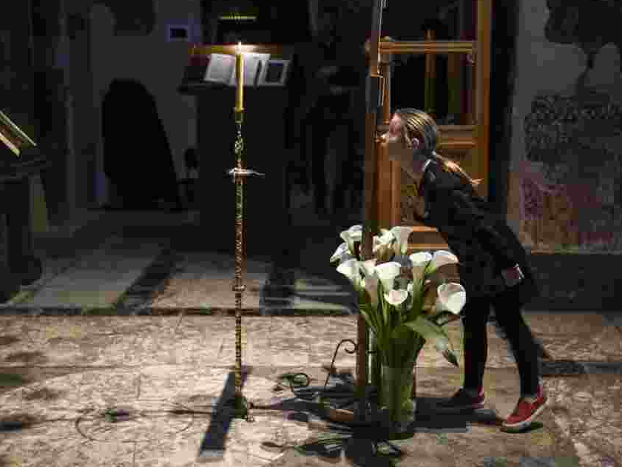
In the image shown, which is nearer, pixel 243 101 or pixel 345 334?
pixel 345 334

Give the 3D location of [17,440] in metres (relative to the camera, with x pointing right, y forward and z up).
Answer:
(-1.20, 3.93, -0.85)

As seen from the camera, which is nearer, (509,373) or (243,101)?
(509,373)

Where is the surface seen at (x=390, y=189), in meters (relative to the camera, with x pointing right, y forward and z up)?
(0.49, 5.88, 0.27)

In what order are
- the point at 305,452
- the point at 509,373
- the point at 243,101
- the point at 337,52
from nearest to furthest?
the point at 305,452, the point at 509,373, the point at 243,101, the point at 337,52

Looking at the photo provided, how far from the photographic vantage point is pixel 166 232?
9378 mm

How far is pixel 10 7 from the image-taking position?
8.60 meters

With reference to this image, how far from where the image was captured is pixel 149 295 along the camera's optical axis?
664cm

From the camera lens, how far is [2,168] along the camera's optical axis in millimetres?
6262

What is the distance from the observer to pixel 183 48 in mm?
11588

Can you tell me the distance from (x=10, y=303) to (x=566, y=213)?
371cm

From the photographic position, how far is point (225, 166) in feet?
28.0

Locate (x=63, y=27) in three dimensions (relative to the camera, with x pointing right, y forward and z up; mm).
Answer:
(-2576, 10025, 2144)

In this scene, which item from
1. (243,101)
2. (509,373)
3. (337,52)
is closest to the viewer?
(509,373)

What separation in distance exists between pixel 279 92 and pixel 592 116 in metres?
3.10

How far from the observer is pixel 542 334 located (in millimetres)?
5727

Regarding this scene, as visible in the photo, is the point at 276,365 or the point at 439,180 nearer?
the point at 439,180

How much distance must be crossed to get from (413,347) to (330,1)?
8013 mm

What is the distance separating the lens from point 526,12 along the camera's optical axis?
607 centimetres

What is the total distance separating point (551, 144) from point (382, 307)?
2631 mm

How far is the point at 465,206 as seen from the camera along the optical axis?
4046mm

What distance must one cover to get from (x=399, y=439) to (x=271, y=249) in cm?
456

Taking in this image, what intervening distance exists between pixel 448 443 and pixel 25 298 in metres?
3.60
